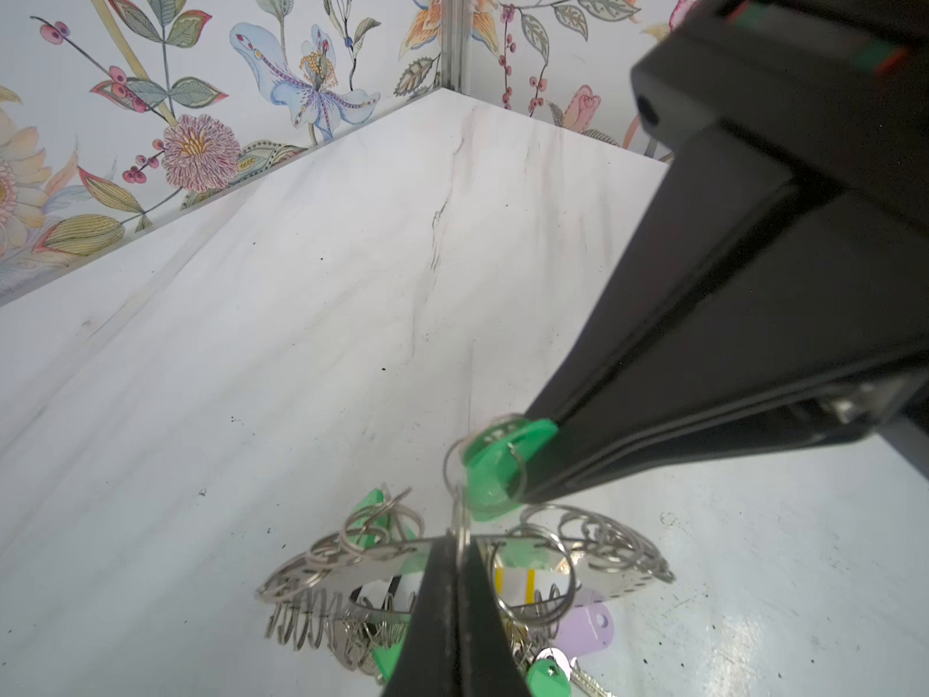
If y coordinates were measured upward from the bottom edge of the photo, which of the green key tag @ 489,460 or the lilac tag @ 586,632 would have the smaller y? The lilac tag.
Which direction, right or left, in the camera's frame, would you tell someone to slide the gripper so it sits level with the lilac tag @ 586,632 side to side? Right.
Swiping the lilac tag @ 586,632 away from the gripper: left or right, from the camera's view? Right.
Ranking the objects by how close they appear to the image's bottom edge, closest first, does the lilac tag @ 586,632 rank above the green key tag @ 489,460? Yes.
